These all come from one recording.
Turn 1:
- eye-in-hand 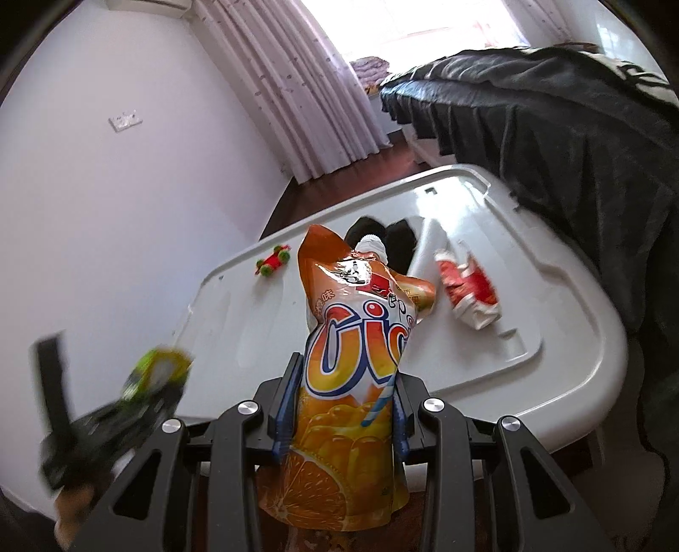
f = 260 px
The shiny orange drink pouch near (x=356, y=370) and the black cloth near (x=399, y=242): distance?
19.8 cm.
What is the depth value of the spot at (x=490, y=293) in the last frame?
18.4 cm.
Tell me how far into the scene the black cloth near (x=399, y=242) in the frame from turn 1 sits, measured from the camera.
26.2 cm.
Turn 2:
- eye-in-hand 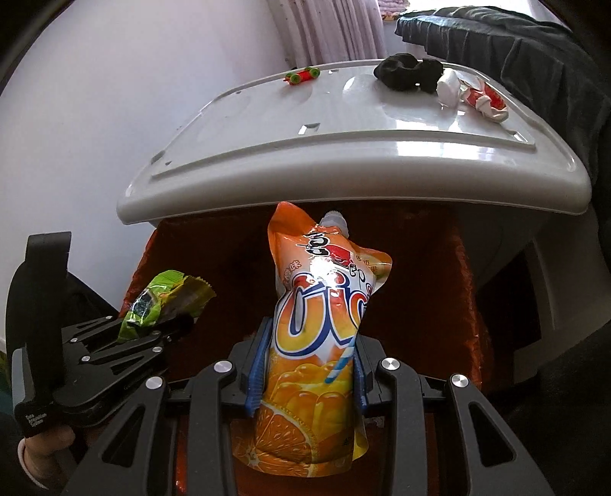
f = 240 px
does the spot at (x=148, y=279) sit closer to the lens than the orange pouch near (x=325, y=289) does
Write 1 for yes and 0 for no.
0
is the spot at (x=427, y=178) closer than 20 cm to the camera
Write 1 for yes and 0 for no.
1
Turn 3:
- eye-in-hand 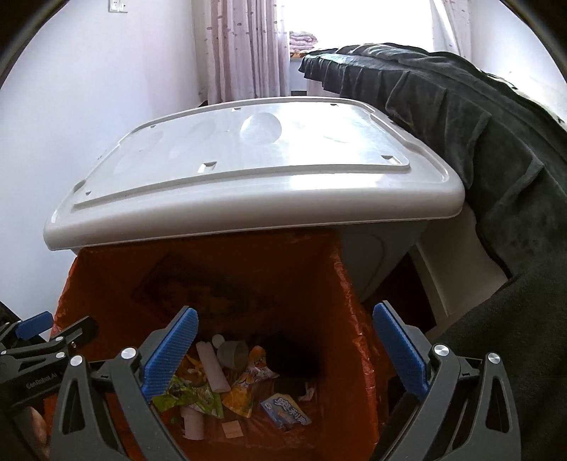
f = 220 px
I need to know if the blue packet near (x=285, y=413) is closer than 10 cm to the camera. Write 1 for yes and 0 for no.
0
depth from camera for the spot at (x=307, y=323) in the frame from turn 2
9.1 cm.
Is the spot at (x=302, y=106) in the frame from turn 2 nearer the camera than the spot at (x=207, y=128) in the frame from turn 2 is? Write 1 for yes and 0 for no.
1
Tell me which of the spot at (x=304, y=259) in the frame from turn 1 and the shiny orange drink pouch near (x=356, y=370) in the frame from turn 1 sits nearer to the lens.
The shiny orange drink pouch near (x=356, y=370) in the frame from turn 1.
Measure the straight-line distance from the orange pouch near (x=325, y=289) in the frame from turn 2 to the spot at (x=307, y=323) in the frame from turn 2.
1.7 cm.
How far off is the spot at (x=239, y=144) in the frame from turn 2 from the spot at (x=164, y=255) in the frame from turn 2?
18.1 cm.
